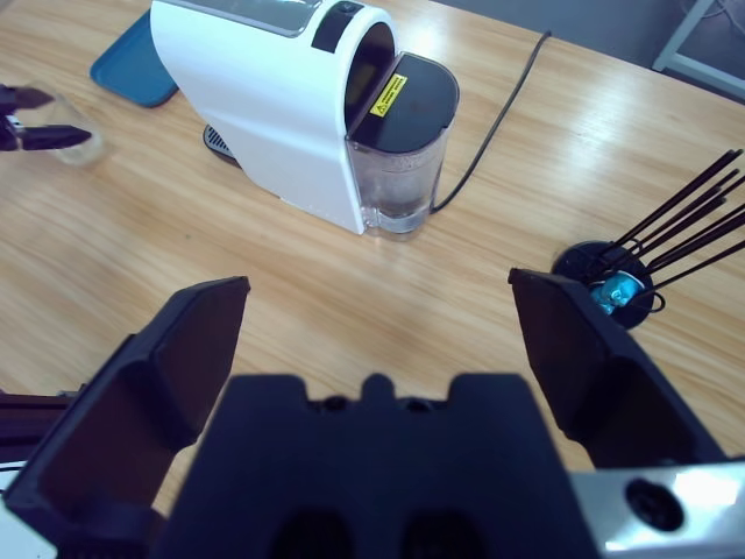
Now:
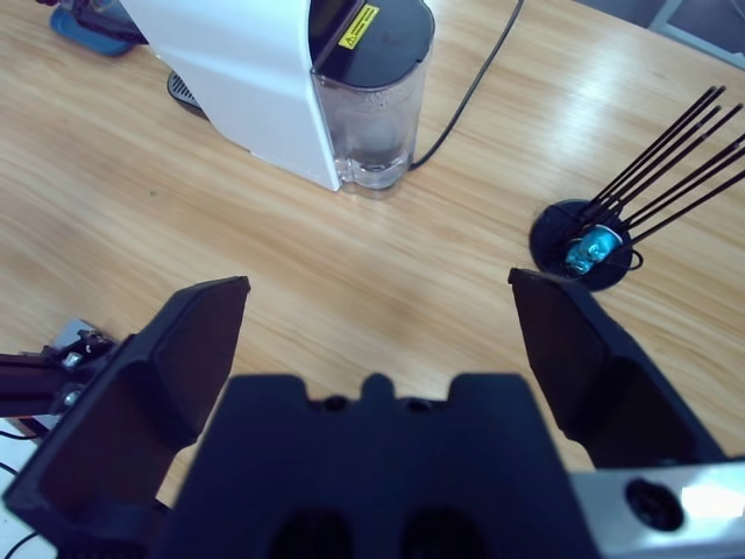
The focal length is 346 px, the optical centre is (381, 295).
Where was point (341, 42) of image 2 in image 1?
[373, 110]
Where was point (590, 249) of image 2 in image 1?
[613, 294]
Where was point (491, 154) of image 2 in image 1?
[510, 197]
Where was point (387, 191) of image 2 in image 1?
[409, 234]
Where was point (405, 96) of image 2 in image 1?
[431, 157]
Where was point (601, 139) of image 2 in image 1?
[619, 182]
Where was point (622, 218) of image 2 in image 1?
[645, 262]
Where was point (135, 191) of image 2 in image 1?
[172, 235]
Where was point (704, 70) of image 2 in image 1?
[719, 111]
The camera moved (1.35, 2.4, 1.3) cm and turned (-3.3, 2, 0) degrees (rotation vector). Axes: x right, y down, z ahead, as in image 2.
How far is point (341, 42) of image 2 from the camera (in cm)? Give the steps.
In image 1: (373, 110)
Lens distortion: small
With the camera's turn undone = (373, 110) rotated by (3.3, -2, 0) degrees = (360, 83)
Parallax in y = 83 - 42 = 41 px
Pixels from centre = 83 - 295 = -212 px
Depth = (focal length × move down - pixels from centre × move ahead) / parallax = (346 × 2.4 - (-212) × 1.3) / 41 = (830.4 - (-275.6)) / 41 = 1106 / 41 = 27.0 cm
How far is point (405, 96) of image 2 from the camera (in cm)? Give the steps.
In image 1: (431, 157)
Lens distortion: small
With the camera's turn undone = (431, 157) rotated by (3.3, -2, 0) degrees = (420, 134)
Parallax in y = 134 - 96 = 38 px
Pixels from centre = 134 - 295 = -161 px
Depth = (focal length × move down - pixels from centre × move ahead) / parallax = (346 × 2.4 - (-161) × 1.3) / 38 = (830.4 - (-209.3)) / 38 = 1039.7 / 38 = 27.4 cm
